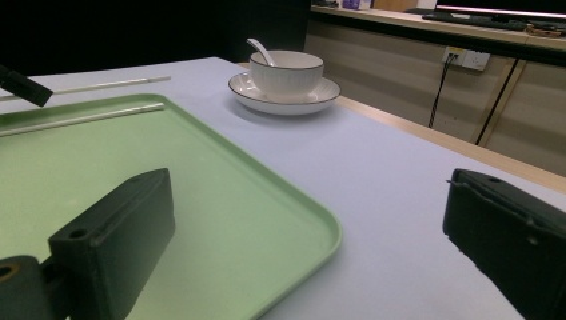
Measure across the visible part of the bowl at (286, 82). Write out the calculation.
Actual size: about 10.1 cm
Edges: (251, 76), (321, 76)
Apparent size = 321 - 251 = 70 px
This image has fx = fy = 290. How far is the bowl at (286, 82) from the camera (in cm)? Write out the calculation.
Depth = focal length * actual size / apparent size = 290 * 10.1 / 70 = 41.8 cm
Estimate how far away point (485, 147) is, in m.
1.35
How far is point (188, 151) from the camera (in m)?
0.32
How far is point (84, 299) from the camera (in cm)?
5.8
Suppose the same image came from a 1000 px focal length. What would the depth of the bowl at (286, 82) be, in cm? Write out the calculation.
Depth = focal length * actual size / apparent size = 1000 * 10.1 / 70 = 144.3 cm
